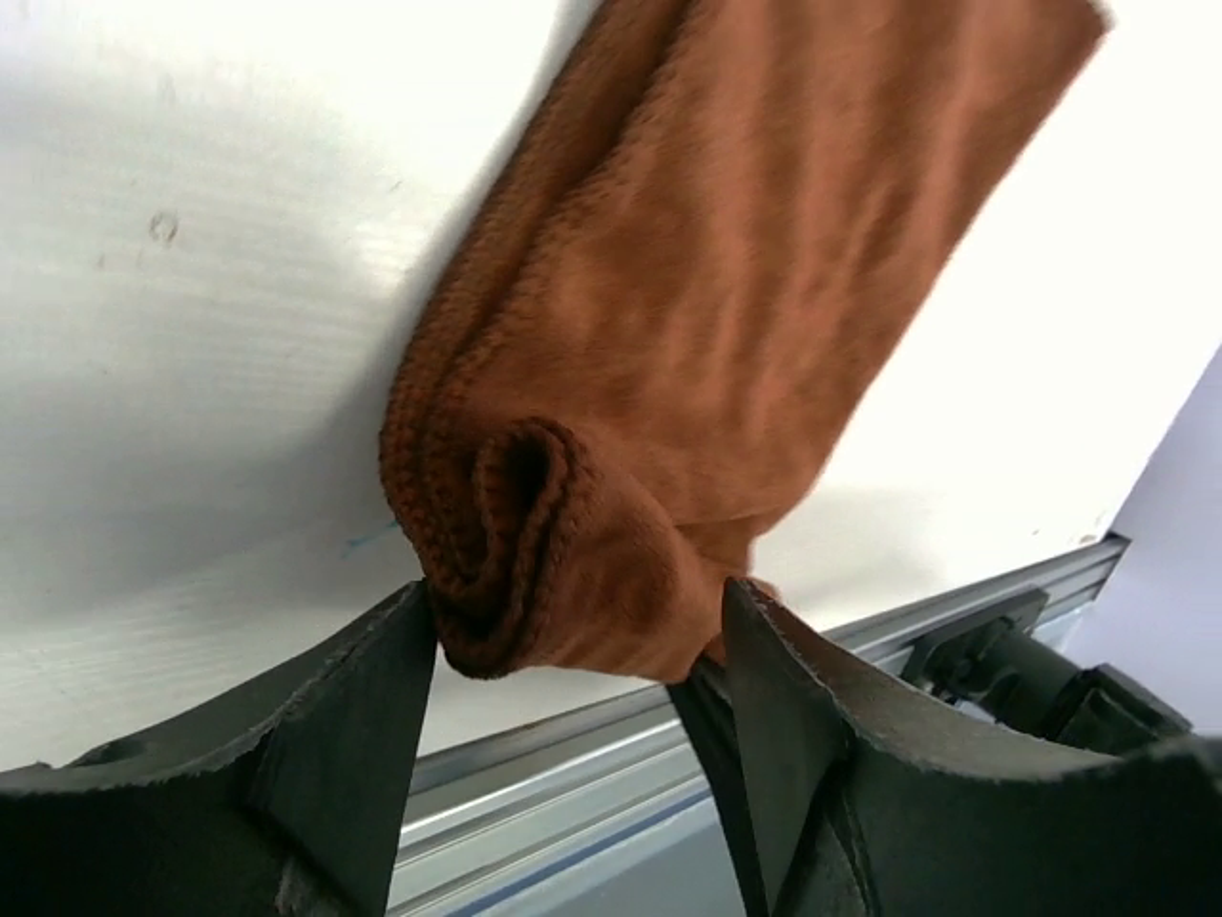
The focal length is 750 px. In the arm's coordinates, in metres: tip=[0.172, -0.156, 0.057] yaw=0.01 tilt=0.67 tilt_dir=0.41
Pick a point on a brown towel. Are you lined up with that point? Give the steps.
Brown towel: pixel (745, 182)
Spot straight below the gripper: (570, 575)
Offset right in the picture ≈ 0.071 m
Offset up in the picture ≈ 0.061 m
Picture right, in the arm's axes = (cos(yaw), sin(yaw)) = (cos(0.01), sin(0.01)) = (1.000, 0.010)
Picture up, in the arm's axes = (-sin(yaw), cos(yaw)) = (-0.010, 1.000)
Move = offset right × picture right + offset up × picture up = 0.071 × (1.000, 0.010) + 0.061 × (-0.010, 1.000) = (0.070, 0.062) m
Goal = tip + move = (0.172, -0.156) + (0.070, 0.062) = (0.242, -0.094) m
Length of the move = √(0.070² + 0.062²) = 0.094 m
Lined up (within 0.02 m)? 0.094 ≥ 0.02, so no
